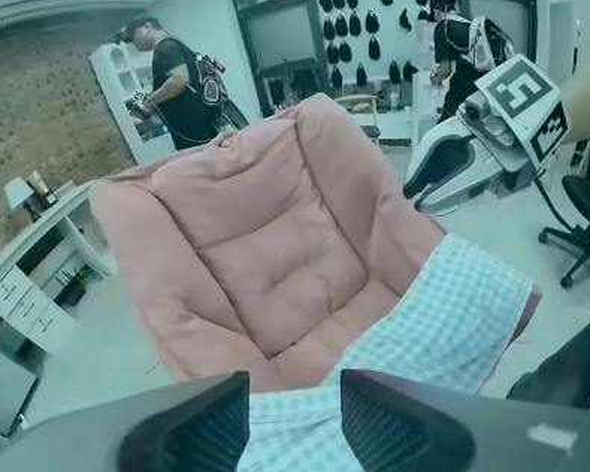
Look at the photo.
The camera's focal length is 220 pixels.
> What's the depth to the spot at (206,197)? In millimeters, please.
468 mm or so.
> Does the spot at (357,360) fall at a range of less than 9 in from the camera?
No.
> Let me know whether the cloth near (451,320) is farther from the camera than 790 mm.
No.
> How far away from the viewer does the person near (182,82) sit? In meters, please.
The camera is 1.190 m from the person near (182,82).
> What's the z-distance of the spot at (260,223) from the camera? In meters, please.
About 0.555 m from the camera.
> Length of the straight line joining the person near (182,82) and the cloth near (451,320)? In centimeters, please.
About 169.1 cm apart.
